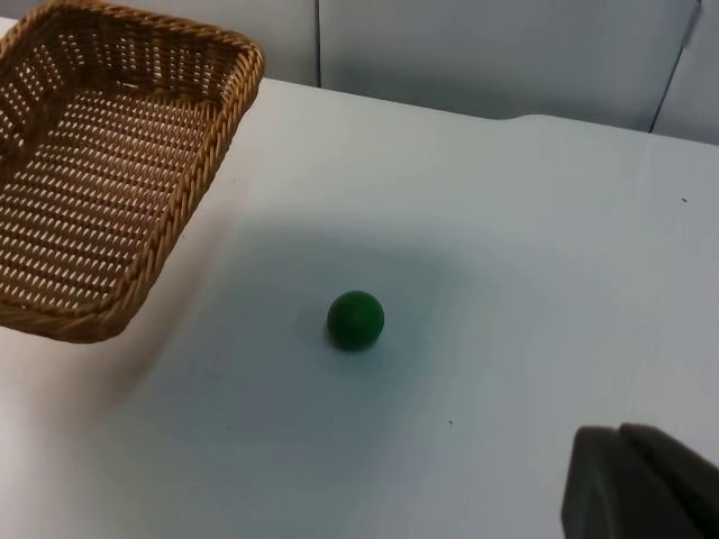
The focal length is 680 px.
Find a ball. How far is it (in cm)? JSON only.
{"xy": [356, 320], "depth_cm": 51.7}
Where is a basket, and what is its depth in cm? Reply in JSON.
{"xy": [107, 168], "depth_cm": 55.8}
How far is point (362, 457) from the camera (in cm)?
46.9
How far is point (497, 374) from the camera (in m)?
0.53
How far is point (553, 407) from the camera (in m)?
0.51
